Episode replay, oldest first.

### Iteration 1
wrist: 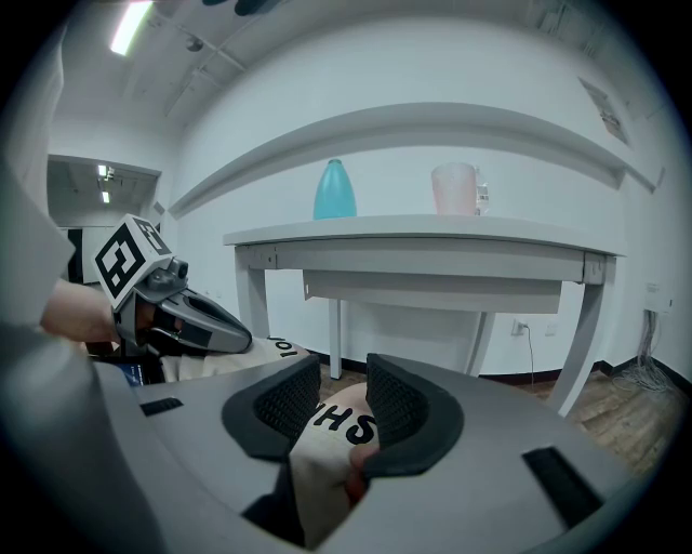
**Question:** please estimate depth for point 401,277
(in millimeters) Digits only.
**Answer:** 265

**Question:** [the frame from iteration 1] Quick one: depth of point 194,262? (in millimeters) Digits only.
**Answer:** 1632


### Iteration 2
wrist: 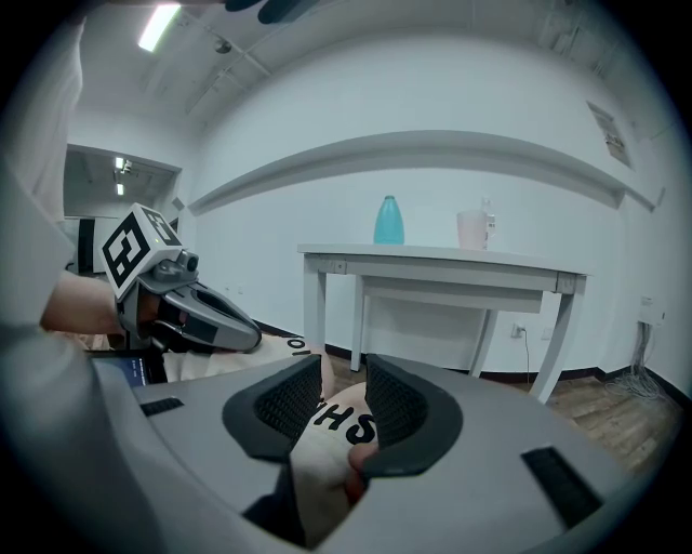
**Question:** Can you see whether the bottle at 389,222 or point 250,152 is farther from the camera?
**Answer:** point 250,152

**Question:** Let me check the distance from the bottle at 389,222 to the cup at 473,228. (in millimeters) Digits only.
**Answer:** 207

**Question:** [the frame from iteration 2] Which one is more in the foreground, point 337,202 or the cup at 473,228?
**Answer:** cup at 473,228

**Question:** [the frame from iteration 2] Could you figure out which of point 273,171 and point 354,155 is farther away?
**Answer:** point 273,171

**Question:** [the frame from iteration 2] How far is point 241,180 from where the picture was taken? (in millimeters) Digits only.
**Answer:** 1376

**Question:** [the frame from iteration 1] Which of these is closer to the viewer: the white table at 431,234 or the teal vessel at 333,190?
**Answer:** white table

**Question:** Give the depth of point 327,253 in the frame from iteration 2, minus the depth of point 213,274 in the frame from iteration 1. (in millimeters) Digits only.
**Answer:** -1015

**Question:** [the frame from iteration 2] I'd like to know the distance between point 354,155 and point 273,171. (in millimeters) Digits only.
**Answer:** 754

